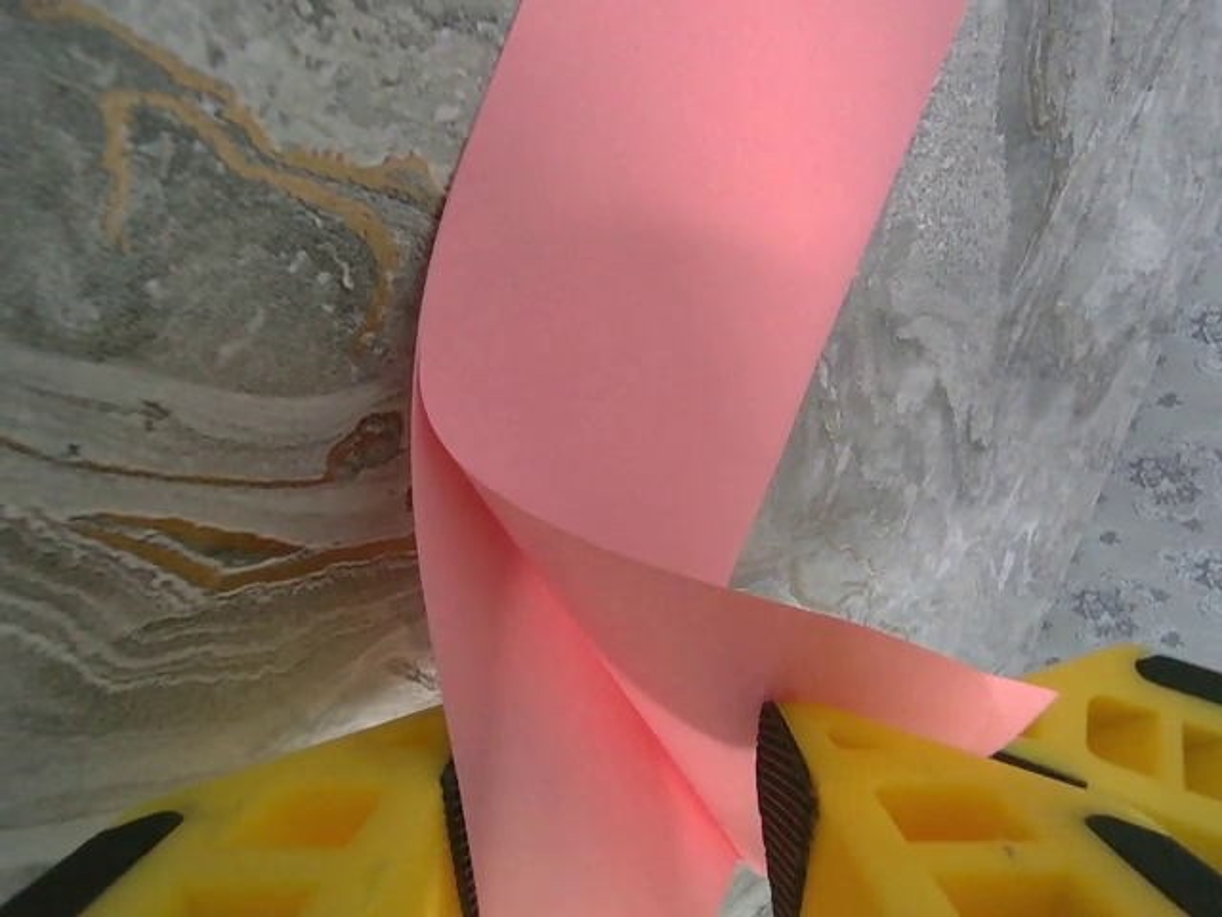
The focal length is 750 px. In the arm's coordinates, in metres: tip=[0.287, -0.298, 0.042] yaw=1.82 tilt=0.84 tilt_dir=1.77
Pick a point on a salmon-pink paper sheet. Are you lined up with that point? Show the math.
Salmon-pink paper sheet: at (680, 163)
Spot straight below the gripper: (521, 663)
Error right in the picture ≈ 0.039 m
Error up in the picture ≈ 0.062 m
Picture right, in the arm's axes = (cos(yaw), sin(yaw)) = (cos(1.82), sin(1.82)) = (-0.247, 0.969)
Picture up, in the arm's axes = (-sin(yaw), cos(yaw)) = (-0.969, -0.247)
Move = error right · picture right + error up · picture up = 0.039 · (-0.247, 0.969) + 0.062 · (-0.969, -0.247) = (-0.070, 0.022) m
Goal = tip + move = (0.287, -0.298) + (-0.070, 0.022) = (0.217, -0.276) m
Length of the move = √((-0.070)² + 0.022²) = 0.073 m
Lined up (within 0.02 m)? 0.073 ≥ 0.02, so no
